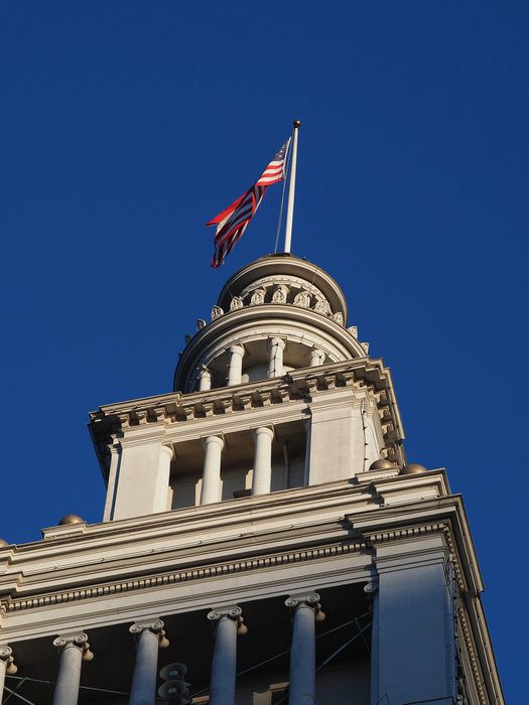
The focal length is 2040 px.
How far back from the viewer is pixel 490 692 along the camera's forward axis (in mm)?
50031

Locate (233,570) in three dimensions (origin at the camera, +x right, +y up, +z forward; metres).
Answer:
(-0.73, -5.09, 47.53)

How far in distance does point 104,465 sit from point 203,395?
3854 millimetres

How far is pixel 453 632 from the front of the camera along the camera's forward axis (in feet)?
145

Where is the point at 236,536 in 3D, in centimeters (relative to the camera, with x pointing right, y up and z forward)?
(-67, -439, 4869)

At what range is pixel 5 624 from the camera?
159ft

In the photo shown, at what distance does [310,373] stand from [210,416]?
3229 mm

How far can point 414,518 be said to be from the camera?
4675 centimetres

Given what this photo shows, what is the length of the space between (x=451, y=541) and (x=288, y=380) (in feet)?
44.0

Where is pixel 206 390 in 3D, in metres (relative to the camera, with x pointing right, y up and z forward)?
(-1.74, -1.13, 60.84)

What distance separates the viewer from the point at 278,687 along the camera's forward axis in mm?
46719

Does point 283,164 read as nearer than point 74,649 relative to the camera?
No

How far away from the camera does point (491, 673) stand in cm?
4994

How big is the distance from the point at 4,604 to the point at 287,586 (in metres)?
7.08

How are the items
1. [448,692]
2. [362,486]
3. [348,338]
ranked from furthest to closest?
[348,338]
[362,486]
[448,692]

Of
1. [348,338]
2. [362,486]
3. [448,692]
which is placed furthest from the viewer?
[348,338]

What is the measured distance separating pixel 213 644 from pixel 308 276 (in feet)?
75.8

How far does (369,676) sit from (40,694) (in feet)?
26.5

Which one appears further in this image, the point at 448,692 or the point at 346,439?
the point at 346,439

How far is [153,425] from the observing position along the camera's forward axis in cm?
5916

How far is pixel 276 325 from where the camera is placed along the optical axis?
6397 cm

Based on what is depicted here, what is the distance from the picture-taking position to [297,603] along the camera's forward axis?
4625 cm

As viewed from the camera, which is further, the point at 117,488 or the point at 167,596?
the point at 117,488
